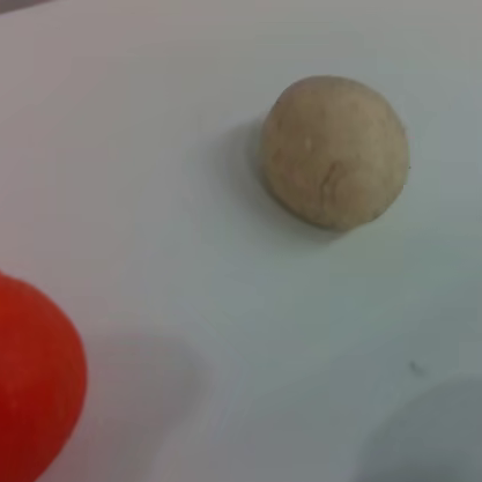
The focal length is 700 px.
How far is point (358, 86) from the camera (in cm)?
27.3
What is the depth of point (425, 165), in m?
0.325
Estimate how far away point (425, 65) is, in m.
0.359
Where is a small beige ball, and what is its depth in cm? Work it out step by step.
Position in the image: (335, 147)
Edge pixels: (267, 119), (403, 187)
Size in the image = sqrt((403 - 267)**2 + (187 - 119)**2) = 152 px
Actual size ~ 5.9 cm
Distance from the camera = focal length * actual size / size in the image = 700 * 5.9 / 152 = 27.2 cm
